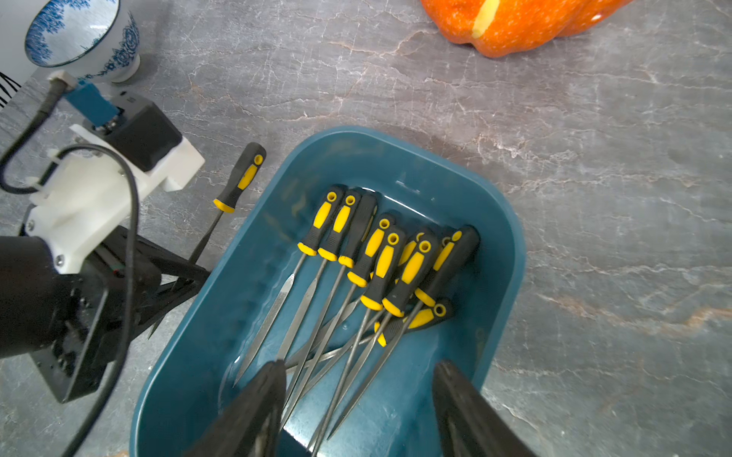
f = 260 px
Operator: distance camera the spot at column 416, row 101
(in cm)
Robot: About 25.7 cm.
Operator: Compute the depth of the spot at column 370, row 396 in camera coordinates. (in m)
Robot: About 0.190 m.
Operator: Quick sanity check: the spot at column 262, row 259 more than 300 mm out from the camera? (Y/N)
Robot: N.
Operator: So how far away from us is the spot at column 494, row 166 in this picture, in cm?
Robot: About 22.8 cm.
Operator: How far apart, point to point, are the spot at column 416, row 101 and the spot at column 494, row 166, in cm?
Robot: About 9.7 cm.
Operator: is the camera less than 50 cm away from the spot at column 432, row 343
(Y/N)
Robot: Y.
